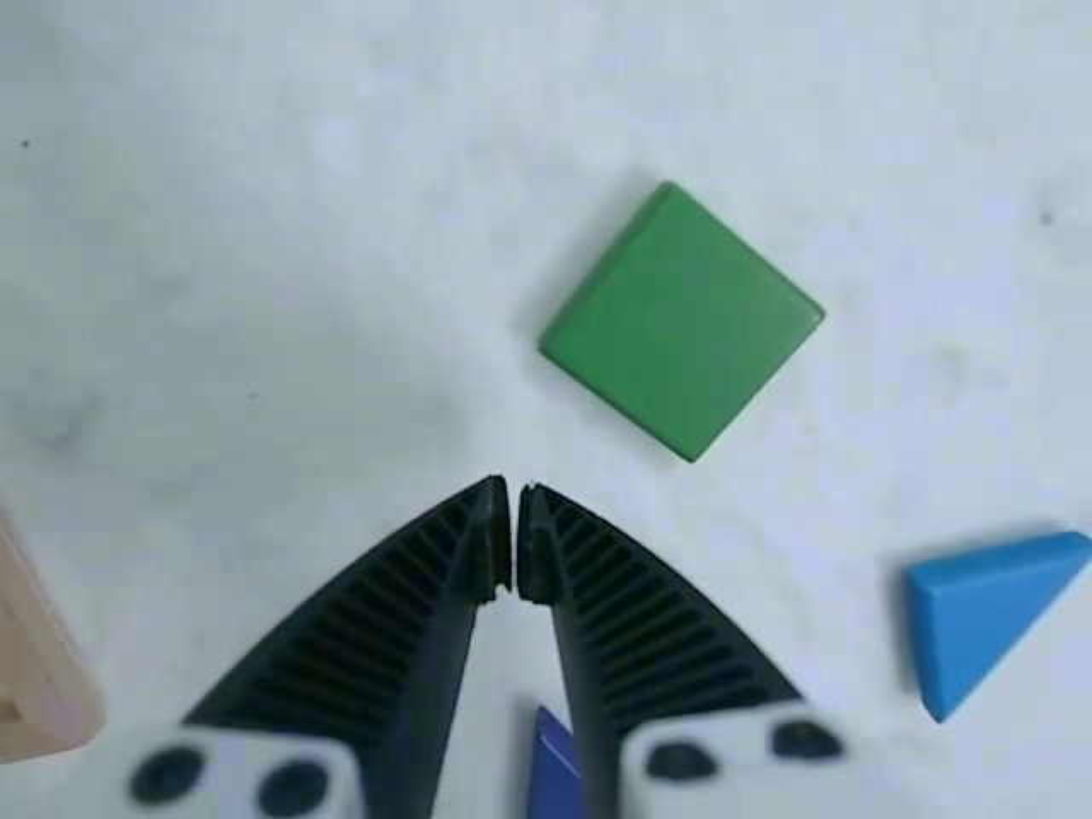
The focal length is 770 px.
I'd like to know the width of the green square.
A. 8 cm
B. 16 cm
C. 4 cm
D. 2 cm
C
